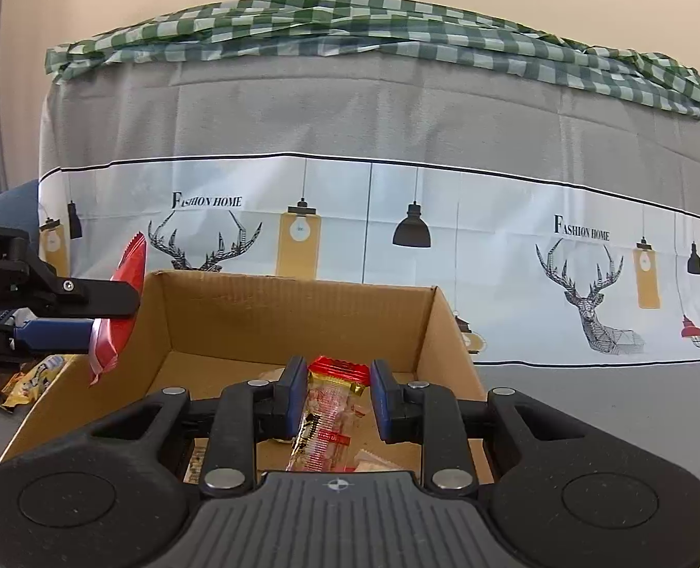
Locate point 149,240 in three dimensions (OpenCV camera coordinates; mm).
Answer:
(-313, -68, 543)

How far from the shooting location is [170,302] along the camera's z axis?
359mm

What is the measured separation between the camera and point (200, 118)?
1.760 feet

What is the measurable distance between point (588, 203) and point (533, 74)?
236mm

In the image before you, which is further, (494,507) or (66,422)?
(66,422)

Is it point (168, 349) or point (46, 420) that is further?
point (168, 349)

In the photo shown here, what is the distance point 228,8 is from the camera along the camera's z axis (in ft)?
1.734

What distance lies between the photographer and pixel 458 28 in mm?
502

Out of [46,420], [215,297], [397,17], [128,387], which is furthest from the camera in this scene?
[397,17]

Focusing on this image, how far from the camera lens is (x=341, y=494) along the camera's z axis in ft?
0.178

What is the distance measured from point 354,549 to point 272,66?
0.611 meters

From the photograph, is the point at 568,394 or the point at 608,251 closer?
the point at 568,394

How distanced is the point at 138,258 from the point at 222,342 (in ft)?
0.698

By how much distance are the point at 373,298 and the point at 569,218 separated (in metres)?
0.412

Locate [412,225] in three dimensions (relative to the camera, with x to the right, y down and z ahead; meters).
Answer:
(0.094, -0.088, 0.569)

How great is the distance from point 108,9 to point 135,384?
32.42 inches

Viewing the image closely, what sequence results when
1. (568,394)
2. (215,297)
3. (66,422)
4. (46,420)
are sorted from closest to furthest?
1. (46,420)
2. (66,422)
3. (215,297)
4. (568,394)

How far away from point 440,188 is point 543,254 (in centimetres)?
19.7

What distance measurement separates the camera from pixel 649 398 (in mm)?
381

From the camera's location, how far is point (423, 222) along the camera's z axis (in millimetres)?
568

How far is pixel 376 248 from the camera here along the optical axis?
22.55 inches

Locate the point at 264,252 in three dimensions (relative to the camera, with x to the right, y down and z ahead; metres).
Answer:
(-0.128, -0.047, 0.566)

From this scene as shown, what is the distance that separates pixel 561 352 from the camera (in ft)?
1.589
